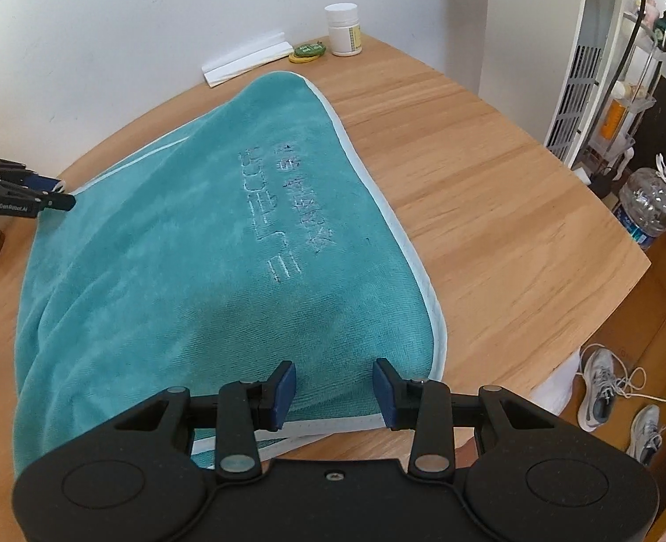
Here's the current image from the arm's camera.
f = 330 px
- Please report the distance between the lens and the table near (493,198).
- about 19.1 centimeters
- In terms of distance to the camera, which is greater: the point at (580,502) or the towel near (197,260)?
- the towel near (197,260)
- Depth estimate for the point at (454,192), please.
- about 19.5 centimeters
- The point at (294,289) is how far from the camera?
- about 17.8 centimeters
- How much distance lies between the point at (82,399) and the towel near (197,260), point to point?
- about 12.6 centimeters
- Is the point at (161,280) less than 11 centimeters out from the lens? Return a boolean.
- false
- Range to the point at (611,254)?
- about 16.5 centimeters
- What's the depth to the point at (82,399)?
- about 16.0 centimeters
